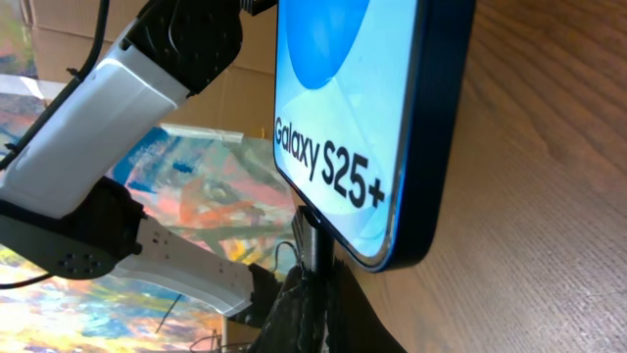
Relative to the gripper's current aim, how far over and up or down is the phone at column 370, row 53 (mm)?
right 10, up 68
I want to know how far the phone is from the camera. Use mm. Digits only.
52
